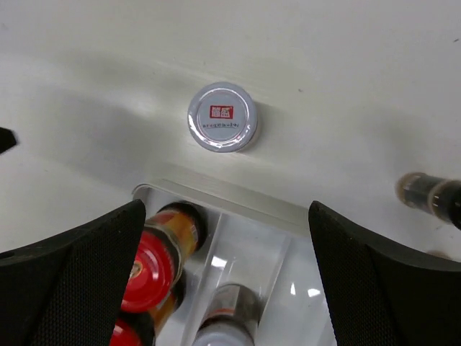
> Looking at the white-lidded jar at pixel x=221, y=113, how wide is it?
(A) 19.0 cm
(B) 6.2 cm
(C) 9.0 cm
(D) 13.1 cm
(B)
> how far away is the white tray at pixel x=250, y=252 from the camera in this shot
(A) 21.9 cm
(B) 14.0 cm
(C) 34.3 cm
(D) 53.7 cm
(C)
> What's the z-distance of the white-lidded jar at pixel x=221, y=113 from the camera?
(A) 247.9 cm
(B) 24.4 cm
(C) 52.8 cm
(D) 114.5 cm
(B)
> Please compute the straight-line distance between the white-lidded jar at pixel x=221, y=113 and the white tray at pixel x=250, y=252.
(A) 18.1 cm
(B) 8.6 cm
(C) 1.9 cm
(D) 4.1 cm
(A)
